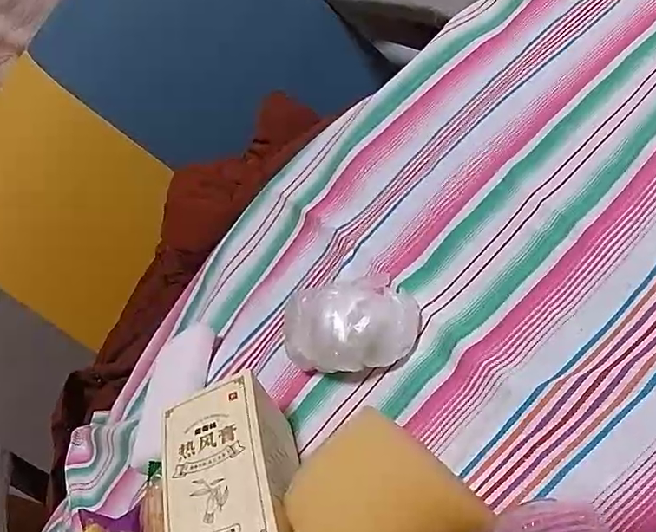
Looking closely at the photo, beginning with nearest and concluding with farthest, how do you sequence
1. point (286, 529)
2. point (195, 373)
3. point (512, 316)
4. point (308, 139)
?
point (286, 529), point (512, 316), point (195, 373), point (308, 139)

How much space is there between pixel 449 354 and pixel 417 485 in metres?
0.075

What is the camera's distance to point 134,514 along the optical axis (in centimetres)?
32.9

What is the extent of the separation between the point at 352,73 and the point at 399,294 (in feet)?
2.345

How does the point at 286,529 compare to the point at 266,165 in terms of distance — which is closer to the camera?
the point at 286,529

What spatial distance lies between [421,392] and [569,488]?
0.084m

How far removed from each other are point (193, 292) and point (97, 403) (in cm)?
39.1

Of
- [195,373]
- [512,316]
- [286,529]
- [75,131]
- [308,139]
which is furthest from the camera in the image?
[75,131]

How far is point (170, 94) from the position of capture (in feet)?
2.771

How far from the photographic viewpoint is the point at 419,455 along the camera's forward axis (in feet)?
0.568

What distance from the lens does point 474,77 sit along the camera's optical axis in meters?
0.333

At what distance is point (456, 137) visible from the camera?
308mm

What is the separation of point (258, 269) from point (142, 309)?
0.542 meters

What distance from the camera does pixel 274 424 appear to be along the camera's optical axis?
9.47 inches

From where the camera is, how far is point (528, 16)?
0.339 metres

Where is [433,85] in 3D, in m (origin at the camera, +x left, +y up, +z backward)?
(-0.067, 0.129, -0.355)

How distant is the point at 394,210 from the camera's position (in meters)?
0.309

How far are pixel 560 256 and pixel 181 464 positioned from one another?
0.187 metres

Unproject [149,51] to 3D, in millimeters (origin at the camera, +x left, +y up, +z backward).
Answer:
(306, 373, -816)

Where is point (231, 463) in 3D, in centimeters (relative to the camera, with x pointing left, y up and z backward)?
(4.2, -7.9, -20.9)

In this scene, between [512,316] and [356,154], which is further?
[356,154]

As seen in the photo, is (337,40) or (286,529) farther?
(337,40)

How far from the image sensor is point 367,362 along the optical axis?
9.54 inches
